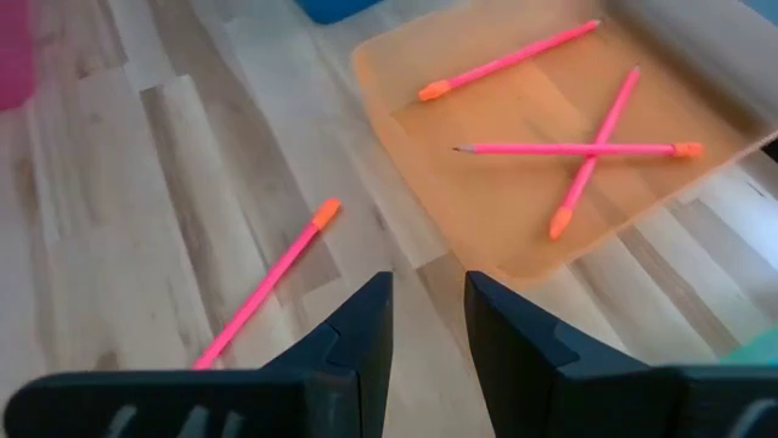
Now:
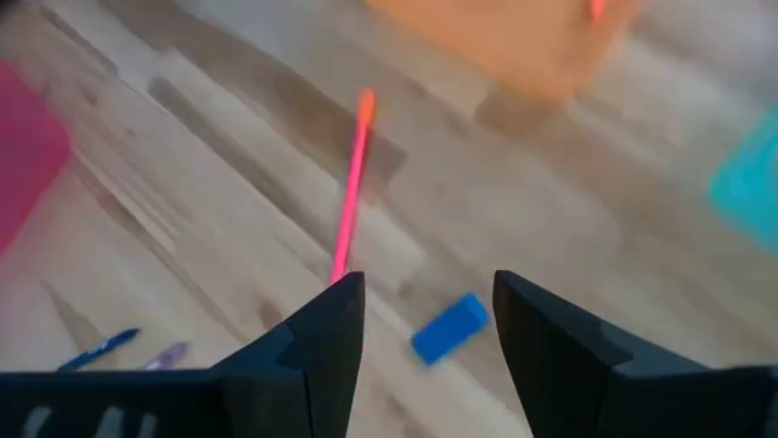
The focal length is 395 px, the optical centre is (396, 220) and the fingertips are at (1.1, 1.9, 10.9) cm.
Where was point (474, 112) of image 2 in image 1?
[419, 266]
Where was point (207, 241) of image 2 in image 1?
[95, 255]
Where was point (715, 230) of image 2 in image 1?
out of view
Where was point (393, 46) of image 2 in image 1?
[376, 173]
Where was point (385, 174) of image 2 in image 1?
[311, 284]
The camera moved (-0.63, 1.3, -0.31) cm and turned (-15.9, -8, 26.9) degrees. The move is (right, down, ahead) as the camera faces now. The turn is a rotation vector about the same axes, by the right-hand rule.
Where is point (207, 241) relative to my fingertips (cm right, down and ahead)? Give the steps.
Same point in image 1: (95, 255)
Lens distortion: small, but the parallax is too slight for a reliable depth
Depth ≈ 30.6 cm
Right of the camera ≈ -14.8 cm
Down from the camera ≈ 1.7 cm
Offset = (right, down, depth) − fingertips = (-14.8, 1.7, 30.6) − (1.1, 1.9, 10.9) = (-15.9, -0.2, 19.7) cm
Between the fingers? no
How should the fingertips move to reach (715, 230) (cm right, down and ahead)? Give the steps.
Same point in image 1: out of view, so can't triangulate
Depth ≈ 21.4 cm
Right of the camera ≈ 17.5 cm
Down from the camera ≈ 0.6 cm
Offset = (right, down, depth) − fingertips = (17.5, 0.6, 21.4) − (1.1, 1.9, 10.9) = (16.4, -1.3, 10.5) cm
Between the fingers? no
